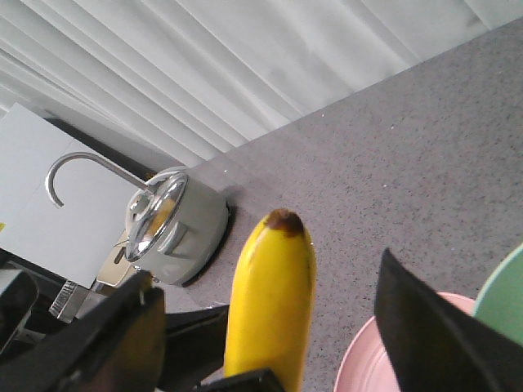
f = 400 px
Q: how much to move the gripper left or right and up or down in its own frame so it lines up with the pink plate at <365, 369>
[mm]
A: right by 105 and down by 251
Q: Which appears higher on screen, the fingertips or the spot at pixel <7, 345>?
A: the fingertips
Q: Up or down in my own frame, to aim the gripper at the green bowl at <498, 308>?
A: down
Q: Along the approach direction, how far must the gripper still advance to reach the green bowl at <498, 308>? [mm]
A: 131
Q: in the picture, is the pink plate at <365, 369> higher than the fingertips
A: no
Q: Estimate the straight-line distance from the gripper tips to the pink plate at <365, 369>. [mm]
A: 355
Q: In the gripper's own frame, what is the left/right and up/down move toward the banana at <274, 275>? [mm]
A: right by 3 and down by 22
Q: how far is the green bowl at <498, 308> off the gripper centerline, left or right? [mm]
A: right by 158
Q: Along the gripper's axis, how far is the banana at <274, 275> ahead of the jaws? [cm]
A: 4.5
